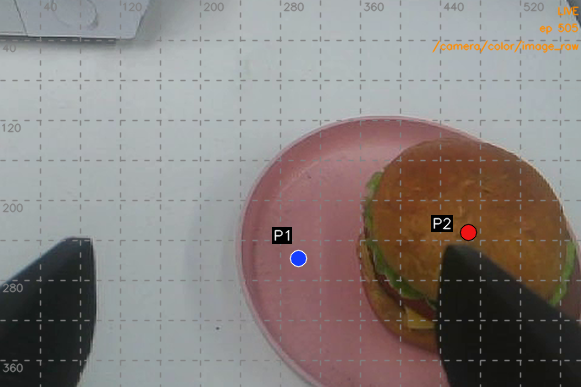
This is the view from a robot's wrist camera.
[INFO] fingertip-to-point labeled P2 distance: 184 mm
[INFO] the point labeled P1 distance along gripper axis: 231 mm
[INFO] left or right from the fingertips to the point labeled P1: Right
